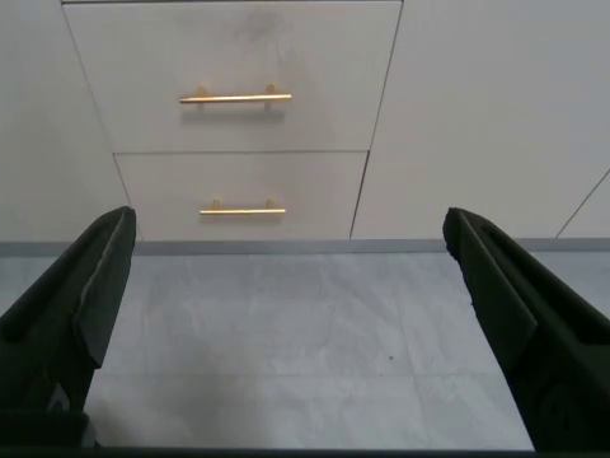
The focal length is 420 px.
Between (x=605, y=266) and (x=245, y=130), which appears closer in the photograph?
(x=245, y=130)

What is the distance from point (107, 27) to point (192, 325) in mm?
564

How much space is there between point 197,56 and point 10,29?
0.251 m

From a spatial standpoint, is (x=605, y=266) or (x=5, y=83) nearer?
(x=5, y=83)

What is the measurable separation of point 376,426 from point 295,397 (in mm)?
151

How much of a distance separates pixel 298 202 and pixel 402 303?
0.308 metres

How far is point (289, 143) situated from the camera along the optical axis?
28.36 inches

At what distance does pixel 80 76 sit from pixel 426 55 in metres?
0.507

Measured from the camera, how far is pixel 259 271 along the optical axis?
0.929 metres

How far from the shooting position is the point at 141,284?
894mm

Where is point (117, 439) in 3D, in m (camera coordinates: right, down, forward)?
(-0.335, 0.376, 0.703)

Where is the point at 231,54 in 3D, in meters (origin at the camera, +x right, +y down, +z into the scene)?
(-0.106, -0.248, 0.581)

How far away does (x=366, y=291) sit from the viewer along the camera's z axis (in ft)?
2.986

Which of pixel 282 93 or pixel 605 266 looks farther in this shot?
pixel 605 266

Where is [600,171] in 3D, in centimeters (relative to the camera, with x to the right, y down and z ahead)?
(53.7, -10.6, 81.5)

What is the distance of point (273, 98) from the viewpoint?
614 mm

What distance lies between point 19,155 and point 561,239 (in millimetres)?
1136

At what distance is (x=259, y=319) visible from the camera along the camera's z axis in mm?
854

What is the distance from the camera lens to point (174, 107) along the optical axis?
0.636 metres

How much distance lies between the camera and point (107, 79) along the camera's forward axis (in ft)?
1.925

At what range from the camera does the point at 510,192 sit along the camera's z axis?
85.3cm
